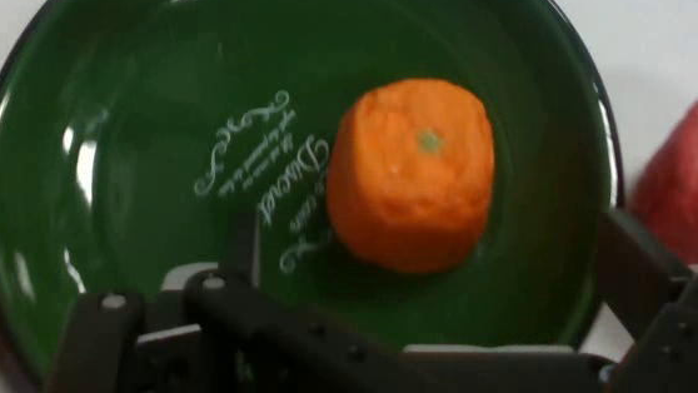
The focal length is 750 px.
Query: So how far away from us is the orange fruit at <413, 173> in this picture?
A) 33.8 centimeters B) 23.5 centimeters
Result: B
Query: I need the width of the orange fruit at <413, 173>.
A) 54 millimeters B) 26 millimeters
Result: A
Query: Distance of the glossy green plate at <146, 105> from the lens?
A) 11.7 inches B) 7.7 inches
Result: A
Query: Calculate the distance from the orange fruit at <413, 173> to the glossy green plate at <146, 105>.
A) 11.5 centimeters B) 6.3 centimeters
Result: A
